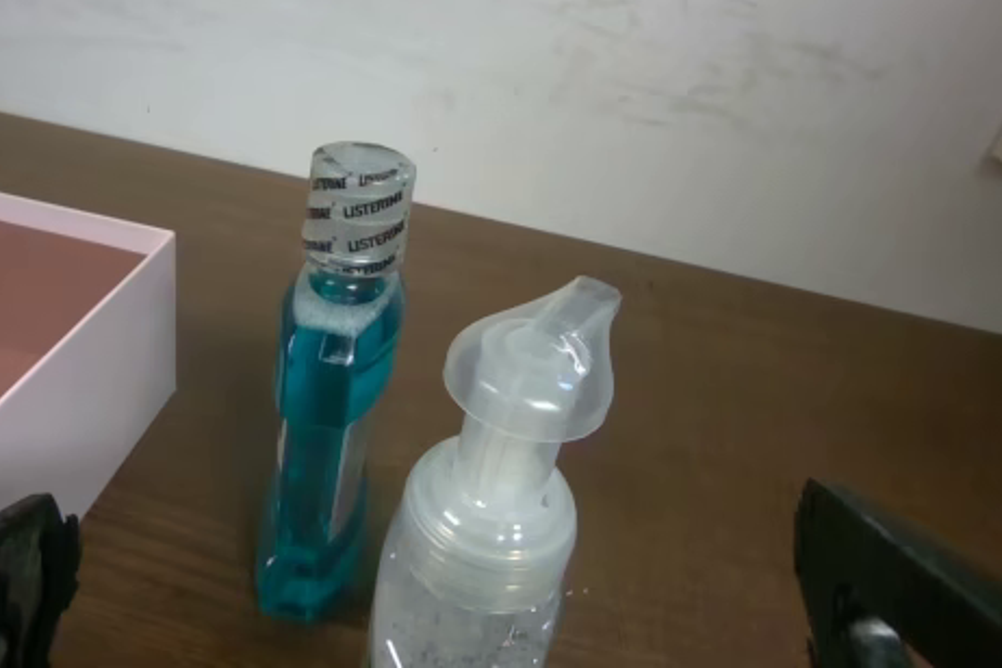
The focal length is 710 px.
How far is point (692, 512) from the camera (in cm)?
35.1
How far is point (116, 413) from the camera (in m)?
0.301
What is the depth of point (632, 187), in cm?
60.3
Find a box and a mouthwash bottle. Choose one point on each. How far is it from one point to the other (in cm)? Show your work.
Box: pixel (22, 322), depth ≈ 36.1 cm
Mouthwash bottle: pixel (345, 298), depth ≈ 21.2 cm
Offset across the image ≈ 18.0 cm
Depth offset = 36.1 - 21.2 = 14.9 cm
Distance = √(offset across the image² + depth offset²) = √(18.0² + 14.9²) = 23.4 cm
